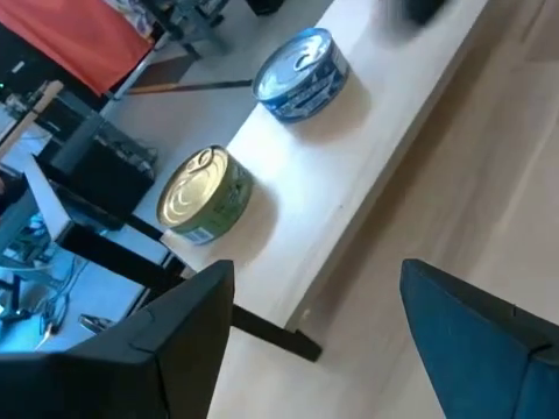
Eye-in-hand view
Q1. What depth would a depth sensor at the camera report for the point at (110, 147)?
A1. The camera is 2.72 m from the point at (110, 147).

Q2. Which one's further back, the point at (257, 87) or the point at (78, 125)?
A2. The point at (78, 125) is the more distant one.

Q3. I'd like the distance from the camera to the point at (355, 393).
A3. It's roughly 0.23 m from the lens.

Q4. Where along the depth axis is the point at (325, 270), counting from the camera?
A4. 0.24 m from the camera.

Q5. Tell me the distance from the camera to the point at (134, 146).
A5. I'd estimate 2.92 m.

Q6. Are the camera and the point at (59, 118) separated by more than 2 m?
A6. Yes.

